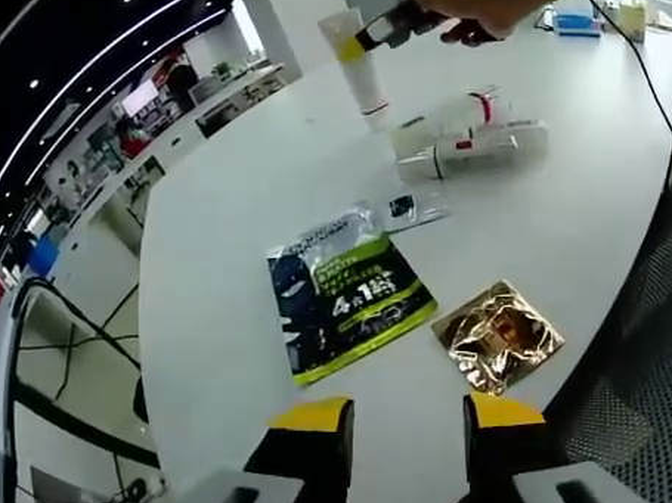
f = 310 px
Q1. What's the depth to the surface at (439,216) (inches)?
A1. 10.2 inches

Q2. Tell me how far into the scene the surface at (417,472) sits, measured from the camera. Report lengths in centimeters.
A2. 13.7 centimeters

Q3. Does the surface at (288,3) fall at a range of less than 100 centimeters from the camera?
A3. no

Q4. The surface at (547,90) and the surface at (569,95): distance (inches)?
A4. 1.5 inches

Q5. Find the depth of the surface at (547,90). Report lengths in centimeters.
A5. 34.7 centimeters

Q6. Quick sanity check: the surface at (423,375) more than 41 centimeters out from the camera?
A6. no

